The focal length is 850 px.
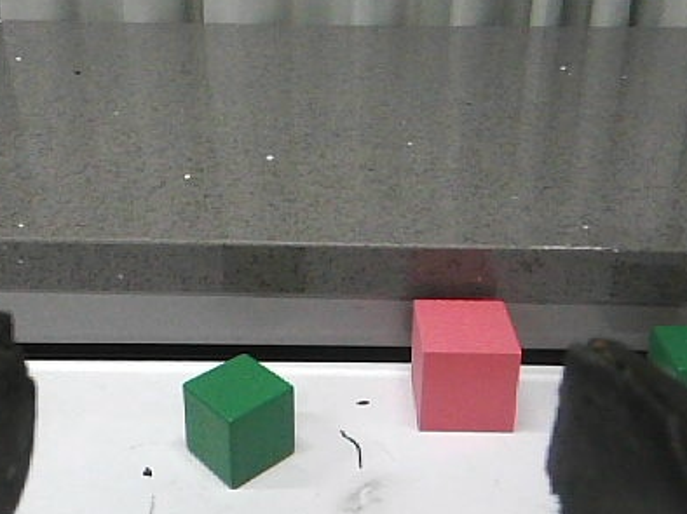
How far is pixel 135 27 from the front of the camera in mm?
1120

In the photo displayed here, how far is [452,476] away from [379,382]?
9.7cm

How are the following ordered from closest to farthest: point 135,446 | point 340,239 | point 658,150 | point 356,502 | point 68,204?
point 356,502 → point 135,446 → point 340,239 → point 68,204 → point 658,150

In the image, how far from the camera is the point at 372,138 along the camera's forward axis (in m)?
0.751

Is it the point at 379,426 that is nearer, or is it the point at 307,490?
the point at 307,490

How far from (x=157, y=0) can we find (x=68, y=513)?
2.700 feet

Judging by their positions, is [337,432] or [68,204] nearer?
[337,432]

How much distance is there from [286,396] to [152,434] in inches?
3.93

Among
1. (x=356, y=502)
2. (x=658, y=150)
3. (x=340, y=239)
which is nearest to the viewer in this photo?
(x=356, y=502)

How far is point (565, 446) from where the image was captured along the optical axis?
0.108 meters

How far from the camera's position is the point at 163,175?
671 millimetres

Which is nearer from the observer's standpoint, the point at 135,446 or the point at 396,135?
the point at 135,446

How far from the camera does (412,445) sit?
547 mm

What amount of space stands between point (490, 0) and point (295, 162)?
586 millimetres

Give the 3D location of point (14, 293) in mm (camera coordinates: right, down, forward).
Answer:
(-229, 25, 594)

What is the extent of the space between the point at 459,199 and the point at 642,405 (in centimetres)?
55.5

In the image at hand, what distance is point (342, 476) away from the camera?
1.709 ft

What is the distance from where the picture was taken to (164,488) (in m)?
0.508

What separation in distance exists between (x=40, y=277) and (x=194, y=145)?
198mm

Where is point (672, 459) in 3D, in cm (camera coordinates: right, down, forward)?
(3.1, 1.9, 8.6)

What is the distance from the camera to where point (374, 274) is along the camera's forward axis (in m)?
0.586

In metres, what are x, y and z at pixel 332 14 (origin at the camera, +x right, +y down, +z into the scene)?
(-0.015, -0.335, 1.162)

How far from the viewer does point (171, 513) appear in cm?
49.2
